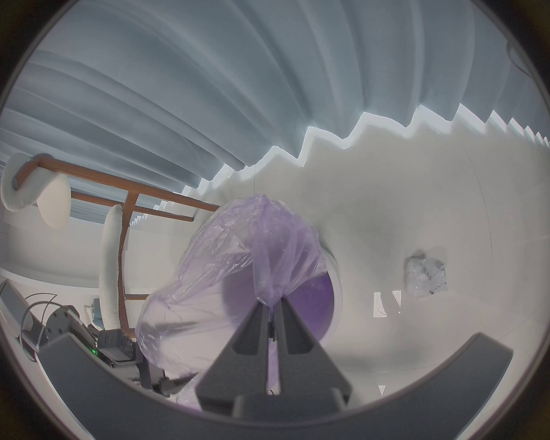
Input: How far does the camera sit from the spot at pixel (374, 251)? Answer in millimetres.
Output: 348 mm
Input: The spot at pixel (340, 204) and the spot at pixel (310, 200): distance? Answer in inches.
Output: 3.8 in
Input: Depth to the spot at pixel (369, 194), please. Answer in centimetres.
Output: 38.1 cm
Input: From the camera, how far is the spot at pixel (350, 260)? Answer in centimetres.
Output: 37.6 cm
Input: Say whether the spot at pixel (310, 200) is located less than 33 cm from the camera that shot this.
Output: no
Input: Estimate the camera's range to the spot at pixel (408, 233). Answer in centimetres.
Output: 30.8 cm
